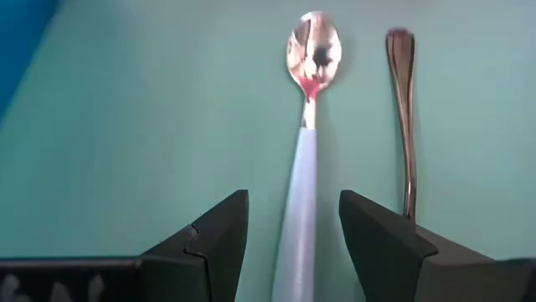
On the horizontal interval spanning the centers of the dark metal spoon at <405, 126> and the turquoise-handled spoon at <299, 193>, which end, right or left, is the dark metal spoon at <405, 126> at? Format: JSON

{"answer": "right"}

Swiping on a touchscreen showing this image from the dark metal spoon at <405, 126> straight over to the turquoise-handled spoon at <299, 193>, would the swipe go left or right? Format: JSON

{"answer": "left"}

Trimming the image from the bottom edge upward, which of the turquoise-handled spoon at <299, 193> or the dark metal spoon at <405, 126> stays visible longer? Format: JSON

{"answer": "the dark metal spoon"}

